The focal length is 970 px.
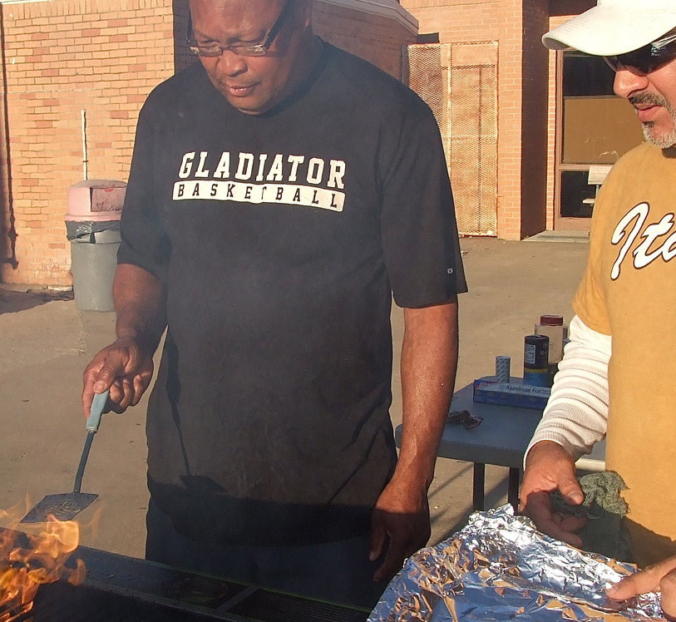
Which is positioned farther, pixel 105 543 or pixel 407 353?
pixel 105 543

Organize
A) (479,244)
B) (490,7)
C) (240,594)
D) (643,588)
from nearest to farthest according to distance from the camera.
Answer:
(643,588) → (240,594) → (479,244) → (490,7)

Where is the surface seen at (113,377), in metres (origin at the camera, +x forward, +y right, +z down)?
(2.26, -0.53, 0.16)

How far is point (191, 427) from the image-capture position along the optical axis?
2.29 m

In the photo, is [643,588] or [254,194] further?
[254,194]

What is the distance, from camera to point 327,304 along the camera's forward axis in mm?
2189

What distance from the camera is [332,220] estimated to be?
2177 mm

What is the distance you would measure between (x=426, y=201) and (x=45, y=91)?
10.3m

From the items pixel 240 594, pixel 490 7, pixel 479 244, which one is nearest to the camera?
pixel 240 594

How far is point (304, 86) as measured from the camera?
2260mm

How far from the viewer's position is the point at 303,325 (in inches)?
86.1

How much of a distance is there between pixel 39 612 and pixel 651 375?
4.20ft

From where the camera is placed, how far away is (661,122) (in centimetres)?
175

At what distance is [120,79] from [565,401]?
9744 mm

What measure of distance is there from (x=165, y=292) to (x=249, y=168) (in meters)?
0.47

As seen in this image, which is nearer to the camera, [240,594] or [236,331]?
[240,594]

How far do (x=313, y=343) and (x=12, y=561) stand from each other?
32.1 inches

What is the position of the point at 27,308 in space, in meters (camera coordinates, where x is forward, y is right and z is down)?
(10.47, -3.40, -0.02)

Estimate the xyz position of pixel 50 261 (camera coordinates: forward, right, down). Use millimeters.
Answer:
(11844, -3557, -612)

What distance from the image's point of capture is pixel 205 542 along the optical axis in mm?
2296

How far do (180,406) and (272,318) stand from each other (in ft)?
1.07

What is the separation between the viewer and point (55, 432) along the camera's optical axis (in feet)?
20.6

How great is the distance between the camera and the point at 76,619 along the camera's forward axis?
1869 millimetres
